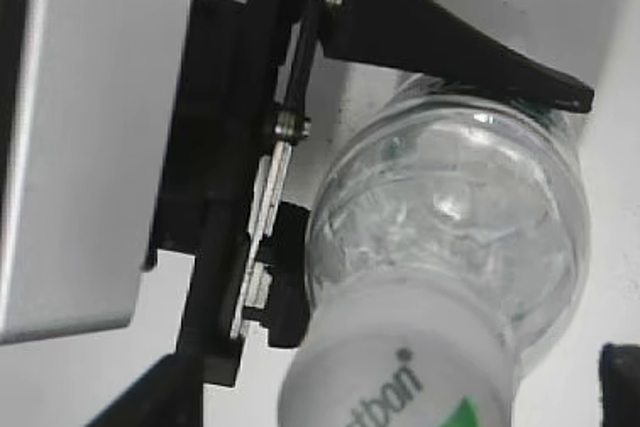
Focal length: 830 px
Operator: Should a centred tool travel away from or towards the right side of the frame to grab the bottle @ column 446, row 251?
Options: away from | towards
Robot: towards
Operator: If you scatter-plot the objects' pixel coordinates on matplotlib's default y-up axes without inverting them, which of the bottle @ column 446, row 251 or the white cap @ column 397, row 395 is plotted higher?
Options: the white cap | the bottle
Robot: the white cap
Operator: If the robot shifts sideways to the camera's right, does it go away from or toward the bottle @ column 446, row 251?
Options: away from | toward
Robot: toward
